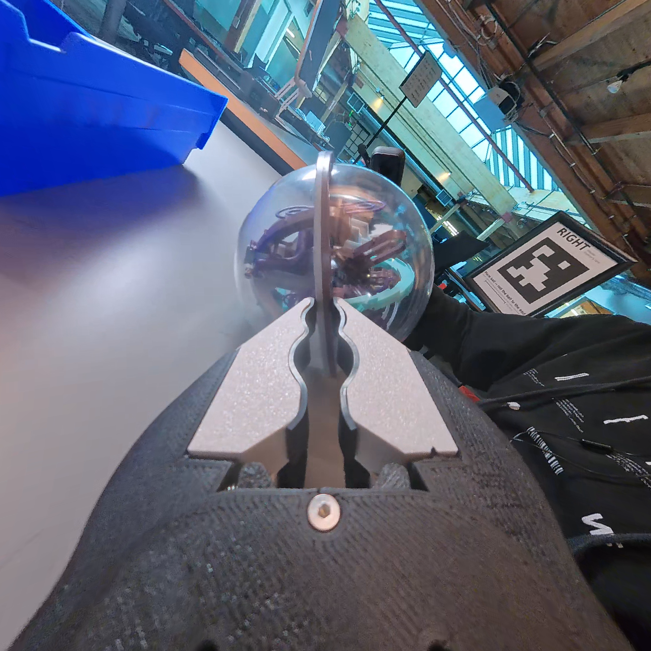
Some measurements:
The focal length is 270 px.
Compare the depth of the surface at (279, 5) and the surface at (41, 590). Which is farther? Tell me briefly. The surface at (279, 5) is more distant.
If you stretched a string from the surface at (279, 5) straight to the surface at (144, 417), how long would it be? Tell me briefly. The distance is about 271.4 in.
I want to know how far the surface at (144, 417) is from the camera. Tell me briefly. I'd say 5.5 in.
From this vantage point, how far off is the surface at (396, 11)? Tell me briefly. Looks like 187.1 in.
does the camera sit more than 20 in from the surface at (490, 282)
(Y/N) Y
